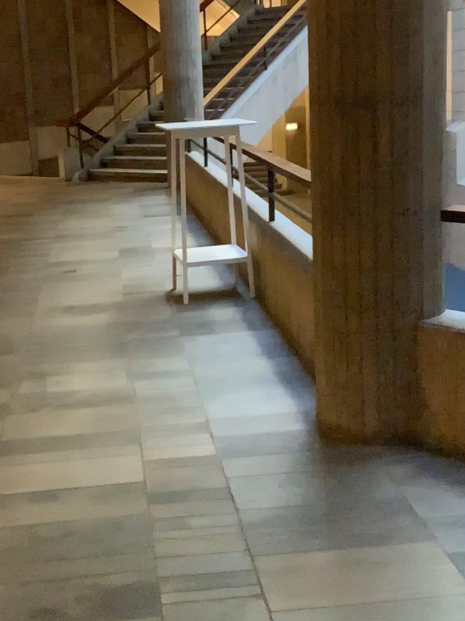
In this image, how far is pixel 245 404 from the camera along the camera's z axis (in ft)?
13.8

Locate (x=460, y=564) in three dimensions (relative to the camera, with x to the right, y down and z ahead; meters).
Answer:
(0.69, 0.76, 2.86)

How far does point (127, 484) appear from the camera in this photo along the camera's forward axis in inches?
135

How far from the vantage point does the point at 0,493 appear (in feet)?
11.0

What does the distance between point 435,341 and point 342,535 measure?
3.12 ft

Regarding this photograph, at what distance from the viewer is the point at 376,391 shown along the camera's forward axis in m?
3.68

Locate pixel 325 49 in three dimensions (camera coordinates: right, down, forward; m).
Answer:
(0.37, -1.01, 3.45)

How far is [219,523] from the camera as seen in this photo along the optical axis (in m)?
3.14

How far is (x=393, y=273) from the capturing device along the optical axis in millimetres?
3549

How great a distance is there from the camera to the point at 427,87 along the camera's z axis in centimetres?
343

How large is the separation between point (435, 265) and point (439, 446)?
71 cm

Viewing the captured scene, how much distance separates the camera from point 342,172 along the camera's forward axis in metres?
3.56

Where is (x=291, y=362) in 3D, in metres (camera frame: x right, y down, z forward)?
(0.30, 0.26, 4.71)

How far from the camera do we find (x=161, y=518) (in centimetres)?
317
